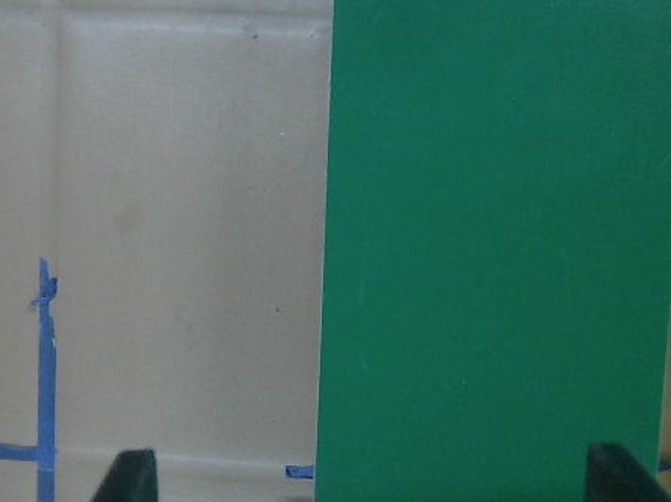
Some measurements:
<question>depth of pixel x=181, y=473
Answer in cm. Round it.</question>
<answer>40 cm</answer>
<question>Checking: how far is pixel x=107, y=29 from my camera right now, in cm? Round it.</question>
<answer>37 cm</answer>
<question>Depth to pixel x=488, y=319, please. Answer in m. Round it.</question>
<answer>0.31 m</answer>
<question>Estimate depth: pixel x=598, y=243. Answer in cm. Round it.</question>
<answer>30 cm</answer>
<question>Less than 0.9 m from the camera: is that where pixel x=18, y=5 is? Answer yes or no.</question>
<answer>Yes</answer>
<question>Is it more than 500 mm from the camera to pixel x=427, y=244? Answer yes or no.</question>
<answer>No</answer>
